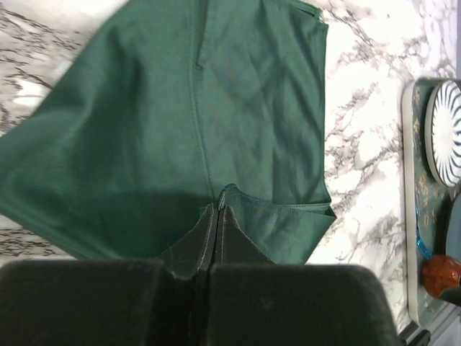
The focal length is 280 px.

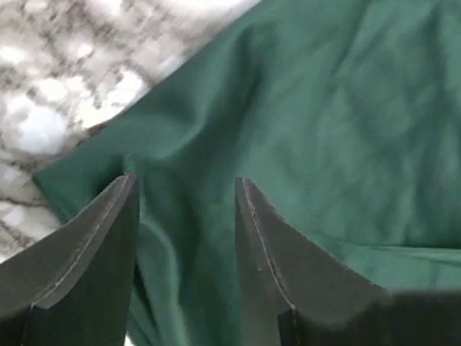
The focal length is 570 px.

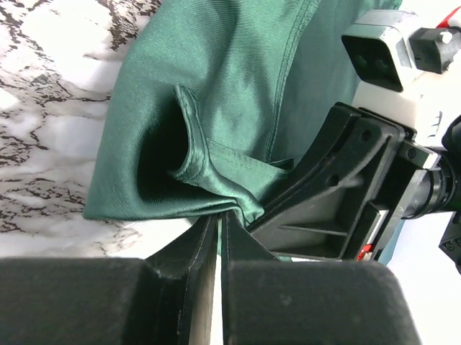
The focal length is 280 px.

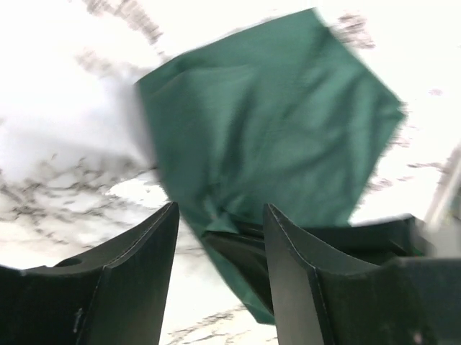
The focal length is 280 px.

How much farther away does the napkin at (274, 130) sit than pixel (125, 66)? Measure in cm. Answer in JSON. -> {"value_cm": 7.2}
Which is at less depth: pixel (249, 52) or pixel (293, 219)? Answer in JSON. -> {"value": "pixel (249, 52)"}
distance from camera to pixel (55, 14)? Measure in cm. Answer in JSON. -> {"value_cm": 12.9}
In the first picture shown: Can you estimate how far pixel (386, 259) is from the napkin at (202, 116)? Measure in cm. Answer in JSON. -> {"value_cm": 39.2}
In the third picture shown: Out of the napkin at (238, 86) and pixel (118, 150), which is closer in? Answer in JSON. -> {"value": "pixel (118, 150)"}
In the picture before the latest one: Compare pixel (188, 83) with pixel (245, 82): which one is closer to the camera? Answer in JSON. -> {"value": "pixel (188, 83)"}
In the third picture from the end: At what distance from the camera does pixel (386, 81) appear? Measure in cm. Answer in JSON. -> {"value_cm": 33.6}
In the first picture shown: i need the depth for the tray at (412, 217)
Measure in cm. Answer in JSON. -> {"value_cm": 47.1}
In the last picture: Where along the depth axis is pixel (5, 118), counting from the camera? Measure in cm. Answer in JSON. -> {"value_cm": 13.2}
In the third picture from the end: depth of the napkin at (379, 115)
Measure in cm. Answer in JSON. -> {"value_cm": 33.6}
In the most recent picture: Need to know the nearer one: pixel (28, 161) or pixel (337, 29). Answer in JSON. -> {"value": "pixel (28, 161)"}
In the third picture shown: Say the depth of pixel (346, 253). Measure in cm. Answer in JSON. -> {"value_cm": 20.2}
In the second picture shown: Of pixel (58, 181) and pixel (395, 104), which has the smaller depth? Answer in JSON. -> {"value": "pixel (58, 181)"}
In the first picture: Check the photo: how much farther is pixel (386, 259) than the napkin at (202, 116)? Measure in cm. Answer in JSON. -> {"value_cm": 21.8}
